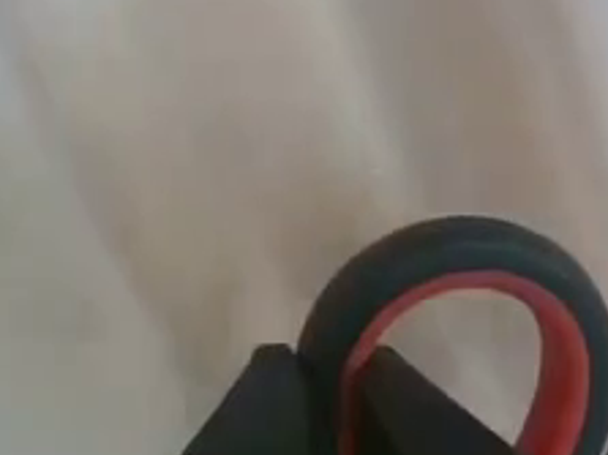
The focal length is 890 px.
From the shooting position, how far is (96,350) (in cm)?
11.6

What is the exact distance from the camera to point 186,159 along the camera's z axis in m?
0.117

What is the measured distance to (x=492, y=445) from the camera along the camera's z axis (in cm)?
7.9

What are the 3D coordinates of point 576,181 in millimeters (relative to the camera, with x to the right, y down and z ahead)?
(44, -8, 148)

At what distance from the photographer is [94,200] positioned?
4.42 inches

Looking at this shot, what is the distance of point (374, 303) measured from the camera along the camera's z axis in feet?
0.346

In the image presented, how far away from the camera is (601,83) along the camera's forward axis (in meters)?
0.146

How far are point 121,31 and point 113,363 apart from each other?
44 mm

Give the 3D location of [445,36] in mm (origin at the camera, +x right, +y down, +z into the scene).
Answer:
(20, -28, 131)

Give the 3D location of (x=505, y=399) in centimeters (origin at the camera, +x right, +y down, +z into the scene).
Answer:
(3.3, 2.8, 15.0)

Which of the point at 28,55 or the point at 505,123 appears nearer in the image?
the point at 28,55

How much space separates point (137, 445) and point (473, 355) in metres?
0.056

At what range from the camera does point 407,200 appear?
0.439 ft

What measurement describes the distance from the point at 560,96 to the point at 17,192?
85 mm

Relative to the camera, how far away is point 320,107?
124 mm

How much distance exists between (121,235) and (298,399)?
3.9 cm

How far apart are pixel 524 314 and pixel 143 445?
66 millimetres

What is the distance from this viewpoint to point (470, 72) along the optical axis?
0.441ft

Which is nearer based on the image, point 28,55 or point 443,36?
point 28,55

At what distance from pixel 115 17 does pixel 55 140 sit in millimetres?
17
